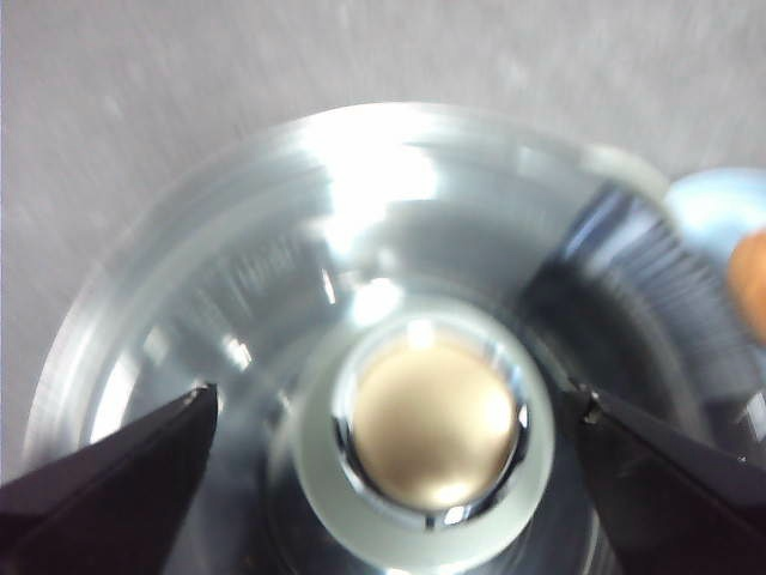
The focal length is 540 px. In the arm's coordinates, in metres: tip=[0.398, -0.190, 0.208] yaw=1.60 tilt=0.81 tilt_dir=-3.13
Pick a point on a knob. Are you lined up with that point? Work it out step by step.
Knob: pixel (433, 422)
Where the gripper would land if lowered straight down: (391, 398)
Error right in the picture ≈ 0.010 m
Error up in the picture ≈ -0.005 m
Picture right, in the arm's axes = (cos(yaw), sin(yaw)) = (cos(1.60), sin(1.60)) = (-0.029, 1.000)
Picture up, in the arm's axes = (-sin(yaw), cos(yaw)) = (-1.000, -0.029)
Move = error right × picture right + error up × picture up = 0.010 × (-0.029, 1.000) + (-0.005) × (-1.000, -0.029) = (0.005, 0.010) m
Goal = tip + move = (0.398, -0.190) + (0.005, 0.010) = (0.403, -0.180) m
Distance to move = √(0.005² + 0.010²) = 0.011 m
Lined up (within 0.02 m)? 0.011 < 0.02, so yes
